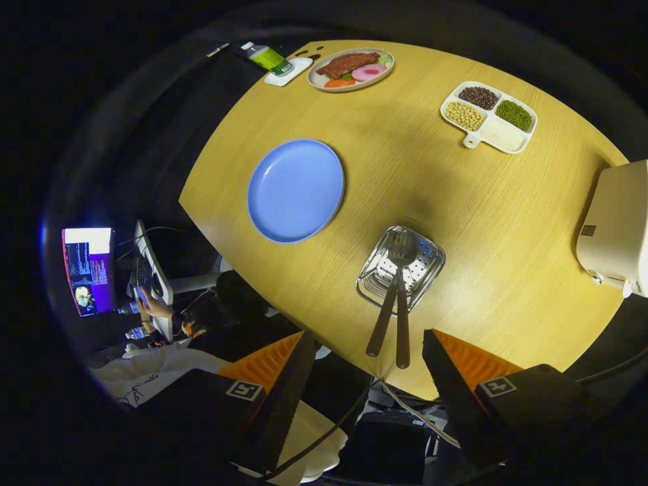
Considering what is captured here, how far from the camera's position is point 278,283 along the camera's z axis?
0.433 metres

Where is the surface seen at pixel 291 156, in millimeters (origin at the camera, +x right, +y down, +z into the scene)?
(-70, -188, 395)

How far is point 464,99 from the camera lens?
0.802ft

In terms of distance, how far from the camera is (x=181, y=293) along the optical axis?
1.253 metres

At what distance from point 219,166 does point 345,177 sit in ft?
1.229

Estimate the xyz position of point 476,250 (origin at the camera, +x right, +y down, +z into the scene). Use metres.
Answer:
(0.223, 0.011, 0.270)

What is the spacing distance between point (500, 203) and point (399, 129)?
0.218 m

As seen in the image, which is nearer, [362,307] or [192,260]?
[362,307]

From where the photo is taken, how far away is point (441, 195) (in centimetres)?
29.1

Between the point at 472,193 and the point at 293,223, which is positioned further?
the point at 293,223

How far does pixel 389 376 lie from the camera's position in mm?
337

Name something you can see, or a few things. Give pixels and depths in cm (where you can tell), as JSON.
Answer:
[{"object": "wire cutlery holder", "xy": [421, 267]}, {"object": "fork", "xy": [383, 317]}, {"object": "blue plate", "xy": [295, 190], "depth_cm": 39.8}]

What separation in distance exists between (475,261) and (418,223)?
11.1 cm

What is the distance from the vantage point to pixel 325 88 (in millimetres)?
349

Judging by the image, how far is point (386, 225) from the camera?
0.330m

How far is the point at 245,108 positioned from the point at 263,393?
2.267 feet

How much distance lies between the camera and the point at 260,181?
16.70 inches

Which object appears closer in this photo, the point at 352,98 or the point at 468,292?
the point at 468,292
